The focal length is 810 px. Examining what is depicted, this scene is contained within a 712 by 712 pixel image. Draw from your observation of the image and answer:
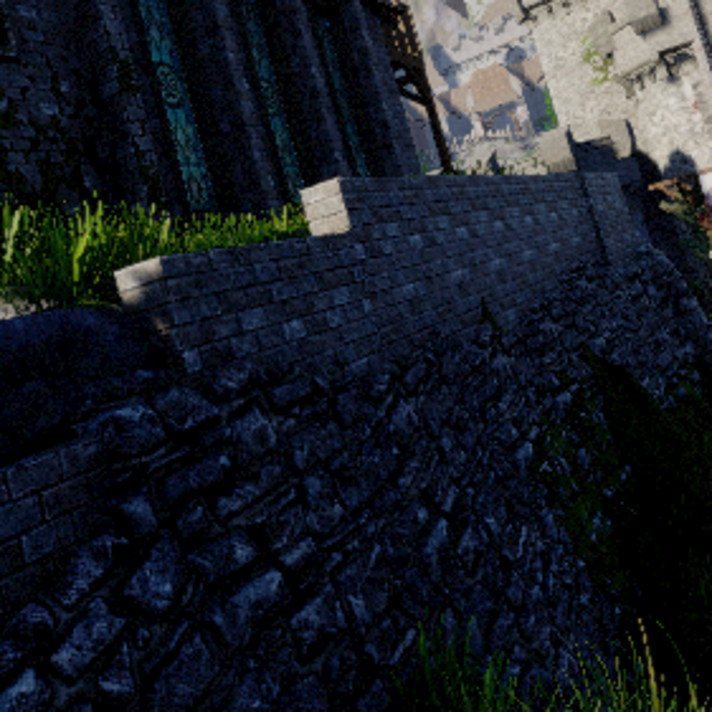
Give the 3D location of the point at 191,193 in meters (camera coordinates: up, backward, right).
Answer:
(2.83, -13.54, -2.85)

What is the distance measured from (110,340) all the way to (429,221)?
5526mm

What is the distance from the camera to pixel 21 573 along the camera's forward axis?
4.76 meters

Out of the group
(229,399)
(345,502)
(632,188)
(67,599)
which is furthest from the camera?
(632,188)

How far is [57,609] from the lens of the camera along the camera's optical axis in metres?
4.78

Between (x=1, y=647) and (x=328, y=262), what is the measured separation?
15.3 feet

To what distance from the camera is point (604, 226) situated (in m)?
17.6

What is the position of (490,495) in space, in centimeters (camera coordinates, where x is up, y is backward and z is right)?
(-145, -941, 145)

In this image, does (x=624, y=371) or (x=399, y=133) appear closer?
(x=624, y=371)

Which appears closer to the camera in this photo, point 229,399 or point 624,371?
point 229,399

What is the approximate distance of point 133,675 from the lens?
4889 millimetres

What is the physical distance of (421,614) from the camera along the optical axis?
755cm

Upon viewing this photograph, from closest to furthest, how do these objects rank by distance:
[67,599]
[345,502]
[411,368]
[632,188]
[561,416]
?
[67,599], [345,502], [411,368], [561,416], [632,188]

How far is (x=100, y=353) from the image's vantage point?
227 inches

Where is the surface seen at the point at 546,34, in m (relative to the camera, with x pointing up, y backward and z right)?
(19.11, -46.22, 11.19)

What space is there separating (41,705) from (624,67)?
45.0m

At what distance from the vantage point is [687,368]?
18.6m

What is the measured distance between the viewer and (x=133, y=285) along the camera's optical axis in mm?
6267

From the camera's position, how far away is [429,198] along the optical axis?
34.5 ft

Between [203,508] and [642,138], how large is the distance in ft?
147

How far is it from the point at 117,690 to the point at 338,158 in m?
13.8

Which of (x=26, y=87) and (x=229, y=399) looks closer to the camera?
(x=229, y=399)

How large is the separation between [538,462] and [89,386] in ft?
22.5
